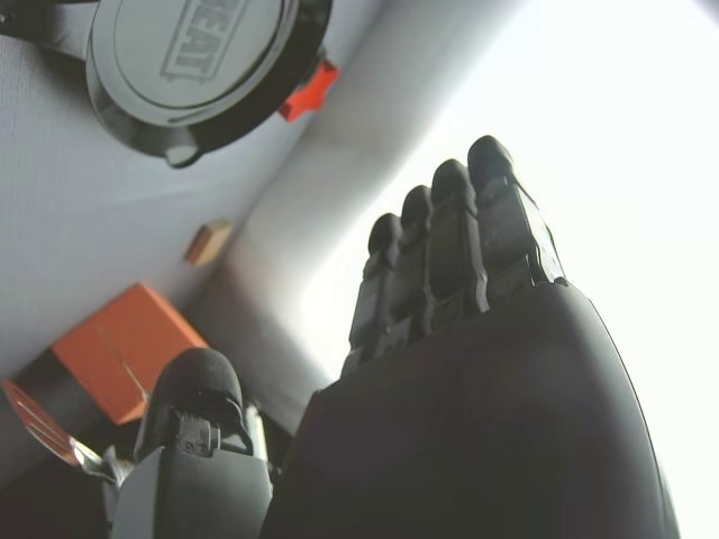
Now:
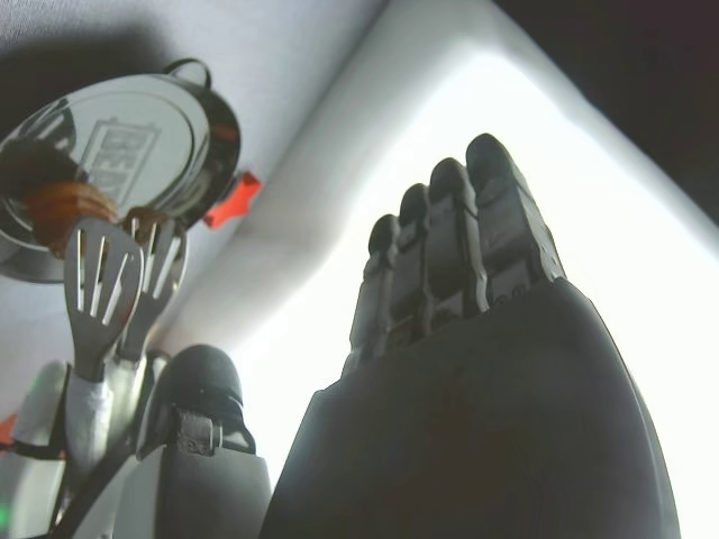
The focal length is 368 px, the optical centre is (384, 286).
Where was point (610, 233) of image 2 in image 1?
out of view
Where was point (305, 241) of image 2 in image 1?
[376, 143]
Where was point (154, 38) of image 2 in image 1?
out of view
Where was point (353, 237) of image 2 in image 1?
[429, 137]
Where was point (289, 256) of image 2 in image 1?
[359, 160]
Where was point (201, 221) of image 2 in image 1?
[279, 111]
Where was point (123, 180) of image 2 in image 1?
[216, 46]
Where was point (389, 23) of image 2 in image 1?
out of view
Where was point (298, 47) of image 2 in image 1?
out of view
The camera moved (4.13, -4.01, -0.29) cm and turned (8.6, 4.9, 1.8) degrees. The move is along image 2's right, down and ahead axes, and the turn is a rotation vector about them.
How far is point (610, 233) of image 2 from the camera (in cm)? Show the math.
Same point in image 1: out of view, so can't triangulate
Depth by eye: about 32.7 cm
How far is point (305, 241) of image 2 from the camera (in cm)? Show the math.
Same point in image 1: (376, 143)
Lens distortion: small
With the camera's turn undone = (376, 143) rotated by (-8.6, -4.9, -1.8) degrees = (342, 204)
Shift in x = 342 - 305 = 37 px
Pixels from centre = 342 - 384 = -42 px
Depth = (focal length * move right - pixels from centre * move ahead) / shift = (368 * 4.13 - (-42) * (-0.29)) / 37 = (1519.84 - 12.18) / 37 = 1507.66 / 37 = 40.7 cm
